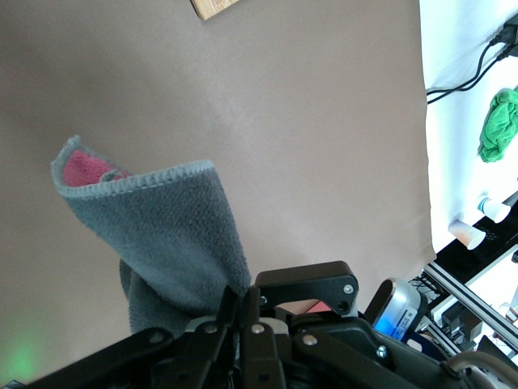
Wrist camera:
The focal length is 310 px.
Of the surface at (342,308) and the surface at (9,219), the surface at (342,308) is higher.
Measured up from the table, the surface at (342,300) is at 0.36 m.
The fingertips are 0.35 m off the table.
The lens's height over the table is 0.44 m.
